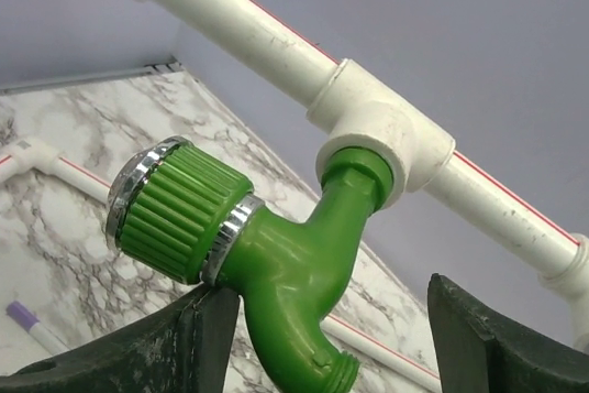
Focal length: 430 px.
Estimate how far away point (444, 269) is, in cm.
71.8
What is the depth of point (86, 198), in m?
0.52
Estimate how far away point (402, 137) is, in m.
0.18
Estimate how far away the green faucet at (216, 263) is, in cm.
12.0
